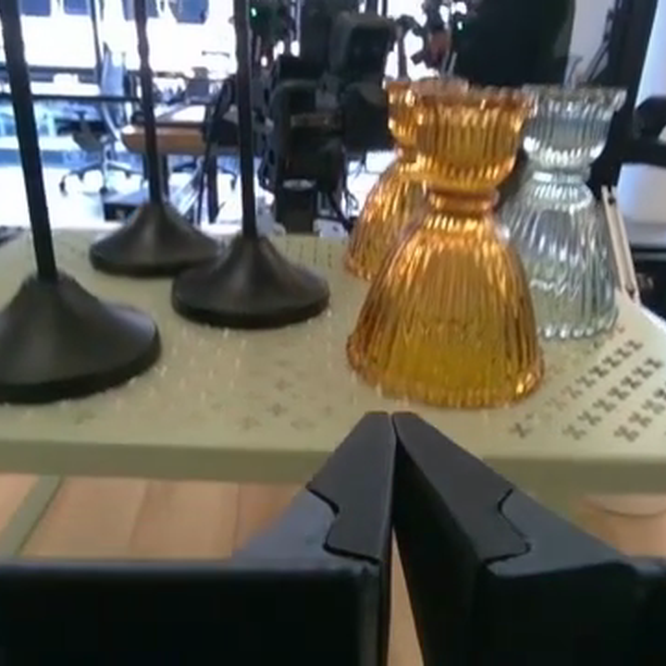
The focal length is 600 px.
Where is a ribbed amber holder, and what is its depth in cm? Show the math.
Position in the image: (443, 348)
Edges: (444, 86), (444, 406)
Size in the image = 406 - 86 = 320 px
Real size ≈ 10.4 cm
Distance from the camera = focal length · real size / size in the image = 600 · 10.4 / 320 = 19.5 cm
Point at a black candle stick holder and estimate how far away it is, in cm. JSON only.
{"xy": [61, 345], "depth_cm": 18.7}
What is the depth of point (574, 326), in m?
0.251
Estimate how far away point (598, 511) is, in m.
0.350
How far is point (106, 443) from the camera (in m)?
0.168
